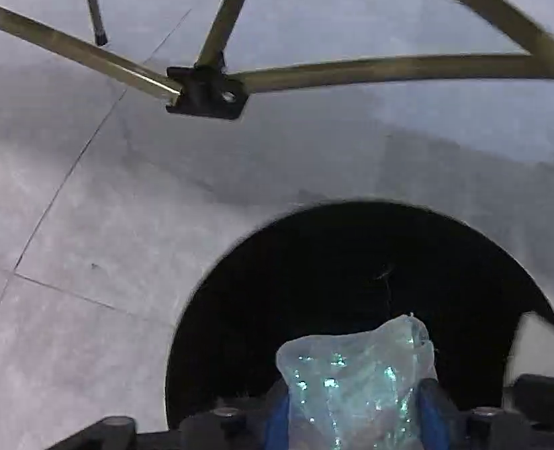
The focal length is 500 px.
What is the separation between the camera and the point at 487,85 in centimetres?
76.7

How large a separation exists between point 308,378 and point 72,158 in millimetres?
635

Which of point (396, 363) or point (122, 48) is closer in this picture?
point (396, 363)

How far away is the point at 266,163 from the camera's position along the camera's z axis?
0.663 meters

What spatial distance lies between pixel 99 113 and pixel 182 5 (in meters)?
0.315

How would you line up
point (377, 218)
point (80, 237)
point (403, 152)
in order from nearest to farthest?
point (377, 218) → point (80, 237) → point (403, 152)

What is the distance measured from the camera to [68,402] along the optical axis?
48.8 centimetres

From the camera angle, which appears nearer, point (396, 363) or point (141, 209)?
point (396, 363)

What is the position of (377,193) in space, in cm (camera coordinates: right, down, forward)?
(12.7, -4.1, 63.5)

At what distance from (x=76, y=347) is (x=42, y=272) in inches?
4.51

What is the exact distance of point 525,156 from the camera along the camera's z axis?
67.8cm

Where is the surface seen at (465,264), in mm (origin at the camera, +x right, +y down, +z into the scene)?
(115, 24, 291)

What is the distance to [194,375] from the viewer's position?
9.99 inches

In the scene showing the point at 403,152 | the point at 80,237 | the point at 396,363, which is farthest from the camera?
the point at 403,152

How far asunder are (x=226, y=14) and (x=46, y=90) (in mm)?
586

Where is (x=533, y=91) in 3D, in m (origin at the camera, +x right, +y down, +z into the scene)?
(0.434, -0.243, 0.767)

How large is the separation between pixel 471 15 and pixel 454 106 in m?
0.304

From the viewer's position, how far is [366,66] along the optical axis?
0.250 meters

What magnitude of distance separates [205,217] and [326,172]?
6.57 inches

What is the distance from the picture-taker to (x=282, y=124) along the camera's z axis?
70.5cm

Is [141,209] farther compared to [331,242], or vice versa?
[141,209]

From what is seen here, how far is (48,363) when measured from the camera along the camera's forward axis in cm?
51.3

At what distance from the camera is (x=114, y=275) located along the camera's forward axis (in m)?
0.572
